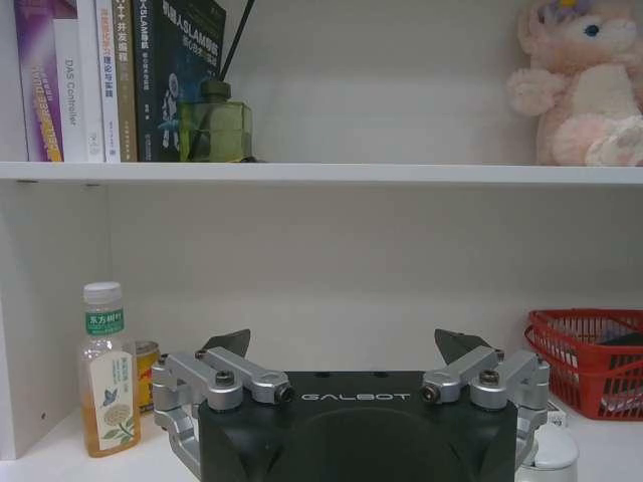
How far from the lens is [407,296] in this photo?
0.689 meters

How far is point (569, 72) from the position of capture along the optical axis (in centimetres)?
56.4

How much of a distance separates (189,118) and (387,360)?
1.658ft

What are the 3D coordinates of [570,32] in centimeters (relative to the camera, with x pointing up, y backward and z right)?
(30.5, -56.0, 35.3)

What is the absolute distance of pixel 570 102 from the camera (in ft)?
1.808

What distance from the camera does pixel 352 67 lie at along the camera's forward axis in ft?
2.103

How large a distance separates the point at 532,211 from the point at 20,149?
750mm

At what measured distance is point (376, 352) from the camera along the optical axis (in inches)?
27.53

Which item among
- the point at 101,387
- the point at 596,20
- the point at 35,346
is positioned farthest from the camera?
the point at 596,20

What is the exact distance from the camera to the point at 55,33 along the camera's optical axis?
45.8cm

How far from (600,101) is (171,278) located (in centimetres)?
70.1

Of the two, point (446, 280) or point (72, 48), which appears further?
point (446, 280)

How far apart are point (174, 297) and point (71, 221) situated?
201 millimetres

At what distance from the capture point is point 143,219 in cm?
66.6

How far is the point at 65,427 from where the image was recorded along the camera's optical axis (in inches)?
20.93

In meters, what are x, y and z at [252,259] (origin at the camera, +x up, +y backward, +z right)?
(-0.023, -0.677, -0.119)

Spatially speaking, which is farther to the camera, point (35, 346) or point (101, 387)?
point (35, 346)

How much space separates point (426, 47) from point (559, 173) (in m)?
0.332

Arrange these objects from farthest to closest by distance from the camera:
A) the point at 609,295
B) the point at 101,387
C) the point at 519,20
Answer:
the point at 609,295 > the point at 519,20 > the point at 101,387

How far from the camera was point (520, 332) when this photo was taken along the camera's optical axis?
70.1cm

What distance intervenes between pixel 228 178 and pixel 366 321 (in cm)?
38.1

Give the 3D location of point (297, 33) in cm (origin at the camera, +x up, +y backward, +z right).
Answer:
(34.2, -63.3, -3.9)
